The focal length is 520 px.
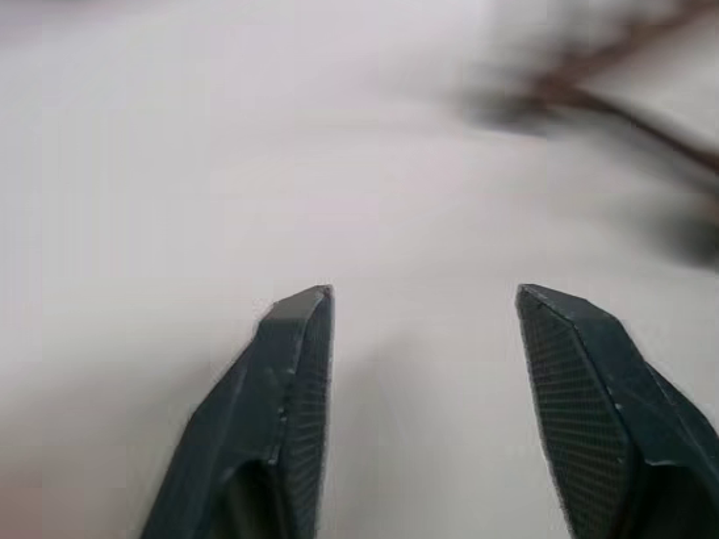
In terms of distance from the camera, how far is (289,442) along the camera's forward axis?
0.063 metres

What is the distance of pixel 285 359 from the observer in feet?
0.233

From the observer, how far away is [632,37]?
221 mm

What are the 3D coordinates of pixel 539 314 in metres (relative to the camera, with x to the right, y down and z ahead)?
(0.031, 0.008, 0.089)

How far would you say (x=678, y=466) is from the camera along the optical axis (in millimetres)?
57

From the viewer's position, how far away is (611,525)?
0.064 m

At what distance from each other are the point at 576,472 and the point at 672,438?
0.017 meters

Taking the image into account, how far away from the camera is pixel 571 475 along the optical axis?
7.5cm

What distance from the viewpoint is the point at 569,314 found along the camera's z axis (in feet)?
0.258

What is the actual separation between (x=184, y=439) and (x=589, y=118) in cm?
20.4

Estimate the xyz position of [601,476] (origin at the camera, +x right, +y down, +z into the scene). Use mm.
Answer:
(31, 27, 66)

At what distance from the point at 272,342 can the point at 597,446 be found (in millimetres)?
46

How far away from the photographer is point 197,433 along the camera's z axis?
0.211 ft

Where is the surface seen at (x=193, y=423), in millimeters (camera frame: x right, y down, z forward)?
(-21, 19, 66)

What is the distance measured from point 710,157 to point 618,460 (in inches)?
5.80

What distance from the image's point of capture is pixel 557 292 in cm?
9.3

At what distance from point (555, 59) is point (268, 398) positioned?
20.3 cm
